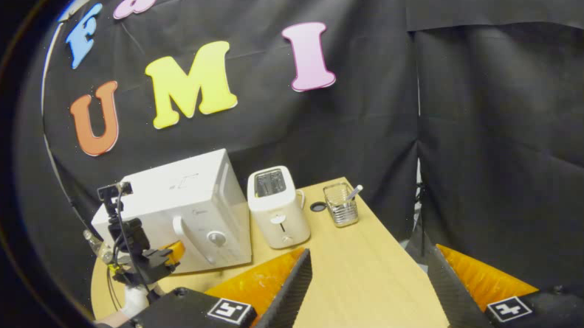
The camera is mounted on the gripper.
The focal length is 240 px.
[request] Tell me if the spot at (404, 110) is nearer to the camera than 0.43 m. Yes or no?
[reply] No.
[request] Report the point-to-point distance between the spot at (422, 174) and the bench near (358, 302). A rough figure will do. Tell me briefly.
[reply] Between the spot at (422, 174) and the bench near (358, 302), the distance is 0.86 m.
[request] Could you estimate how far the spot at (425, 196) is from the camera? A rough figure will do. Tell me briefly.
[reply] The camera is separated from the spot at (425, 196) by 1.06 m.
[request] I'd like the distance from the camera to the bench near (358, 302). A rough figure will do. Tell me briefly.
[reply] From the viewpoint of this photo, the bench near (358, 302) is 0.40 m away.
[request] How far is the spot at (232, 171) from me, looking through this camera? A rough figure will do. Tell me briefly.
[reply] The spot at (232, 171) sits 0.75 m from the camera.
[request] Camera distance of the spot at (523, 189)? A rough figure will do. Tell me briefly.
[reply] The z-distance from the camera to the spot at (523, 189) is 0.43 m.
